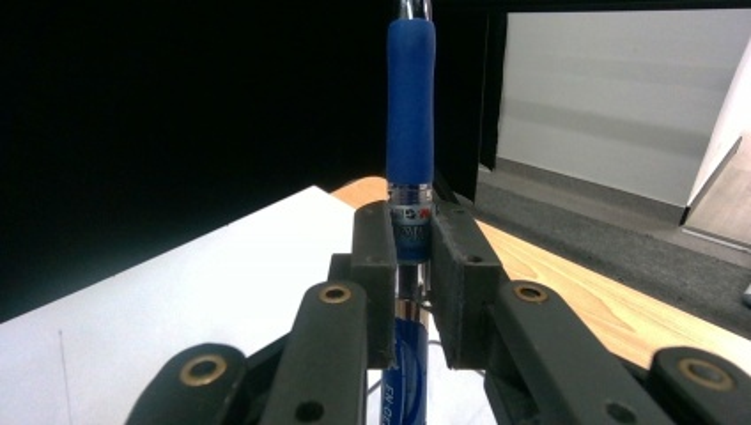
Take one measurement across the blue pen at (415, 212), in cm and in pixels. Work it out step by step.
Actual size ≈ 1.0 cm
Endpoints: (390, 212), (431, 212)
Size in pixels = 431 − 390 = 41 px
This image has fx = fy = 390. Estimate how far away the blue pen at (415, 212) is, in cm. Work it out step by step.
Depth = focal length × actual size / size in pixels = 390 × 1.0 / 41 = 9.5 cm
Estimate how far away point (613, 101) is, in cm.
135.2
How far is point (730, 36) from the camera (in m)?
1.074
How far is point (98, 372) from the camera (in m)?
0.292
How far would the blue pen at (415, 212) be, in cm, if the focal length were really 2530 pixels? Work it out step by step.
Depth = focal length × actual size / size in pixels = 2530 × 1.0 / 41 = 61.7 cm
